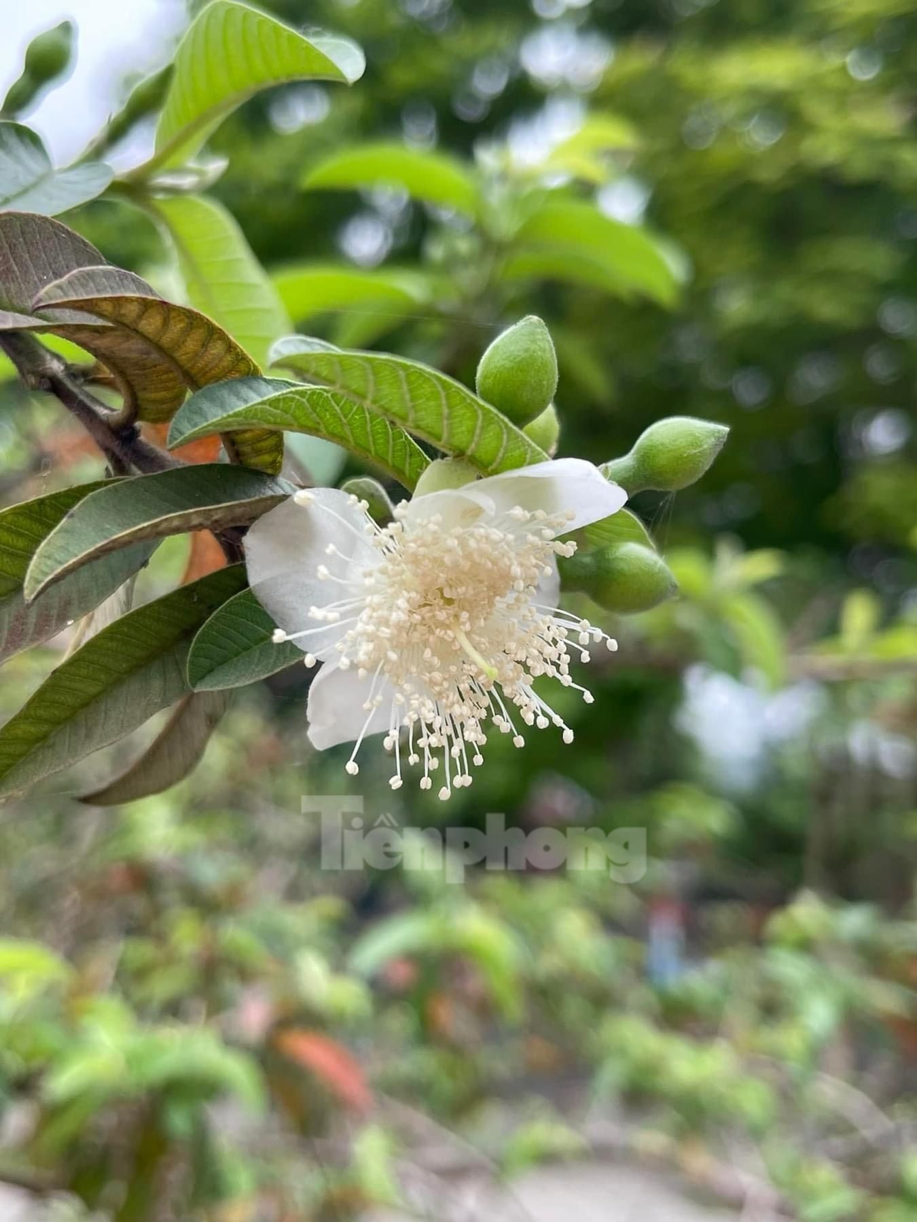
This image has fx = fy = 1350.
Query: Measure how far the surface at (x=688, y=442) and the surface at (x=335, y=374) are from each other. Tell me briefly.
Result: Just about 4 cm.
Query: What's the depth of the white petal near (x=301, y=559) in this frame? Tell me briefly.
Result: The depth is 12 cm.
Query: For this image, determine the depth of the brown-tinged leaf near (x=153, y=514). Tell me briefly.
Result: 11 cm from the camera.
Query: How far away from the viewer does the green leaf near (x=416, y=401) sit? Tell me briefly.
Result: About 11 cm.
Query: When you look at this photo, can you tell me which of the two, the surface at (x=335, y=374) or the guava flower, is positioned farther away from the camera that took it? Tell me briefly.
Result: The guava flower is more distant.
